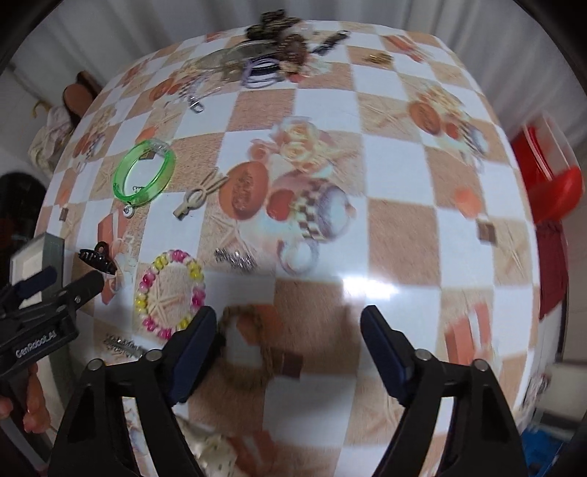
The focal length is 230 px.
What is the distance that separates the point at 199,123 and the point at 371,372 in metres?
0.278

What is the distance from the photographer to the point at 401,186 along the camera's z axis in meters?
0.163

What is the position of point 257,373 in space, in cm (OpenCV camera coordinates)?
(-2.1, 8.8, 14.4)

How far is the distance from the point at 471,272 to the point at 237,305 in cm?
19.2

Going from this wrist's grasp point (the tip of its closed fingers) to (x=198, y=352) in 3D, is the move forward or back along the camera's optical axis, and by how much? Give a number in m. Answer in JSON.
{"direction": "back", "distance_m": 0.045}

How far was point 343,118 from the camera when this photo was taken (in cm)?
18.4

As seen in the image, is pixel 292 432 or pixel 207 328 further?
pixel 292 432

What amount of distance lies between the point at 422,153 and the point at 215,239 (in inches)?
7.79

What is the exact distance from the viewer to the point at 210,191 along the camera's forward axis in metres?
0.177

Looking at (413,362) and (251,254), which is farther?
(251,254)

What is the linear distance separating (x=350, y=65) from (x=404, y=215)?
0.691 feet

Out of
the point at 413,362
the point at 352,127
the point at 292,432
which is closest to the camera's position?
the point at 413,362

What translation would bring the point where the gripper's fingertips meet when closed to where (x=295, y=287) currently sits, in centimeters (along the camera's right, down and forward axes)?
(0.4, -1.1, 2.6)

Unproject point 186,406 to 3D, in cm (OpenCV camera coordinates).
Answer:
(-8.4, 13.0, 14.1)

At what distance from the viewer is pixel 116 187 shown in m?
0.178

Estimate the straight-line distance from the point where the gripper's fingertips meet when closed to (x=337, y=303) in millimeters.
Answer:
39

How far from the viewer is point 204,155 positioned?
189mm

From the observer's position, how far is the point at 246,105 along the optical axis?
0.199 meters

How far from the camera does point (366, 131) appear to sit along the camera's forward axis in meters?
0.178

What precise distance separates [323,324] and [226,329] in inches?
2.73

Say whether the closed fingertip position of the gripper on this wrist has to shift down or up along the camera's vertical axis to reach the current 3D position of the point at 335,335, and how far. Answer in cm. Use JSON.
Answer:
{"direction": "down", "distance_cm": 2.2}

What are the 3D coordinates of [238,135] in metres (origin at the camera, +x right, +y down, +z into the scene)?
(-0.046, -0.109, 0.190)

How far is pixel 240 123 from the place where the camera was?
19.3cm

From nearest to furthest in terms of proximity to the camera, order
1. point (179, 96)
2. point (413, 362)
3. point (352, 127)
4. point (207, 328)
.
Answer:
point (413, 362) < point (207, 328) < point (352, 127) < point (179, 96)

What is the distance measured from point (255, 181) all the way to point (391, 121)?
14.6cm

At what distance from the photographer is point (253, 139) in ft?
0.613

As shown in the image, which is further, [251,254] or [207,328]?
[251,254]
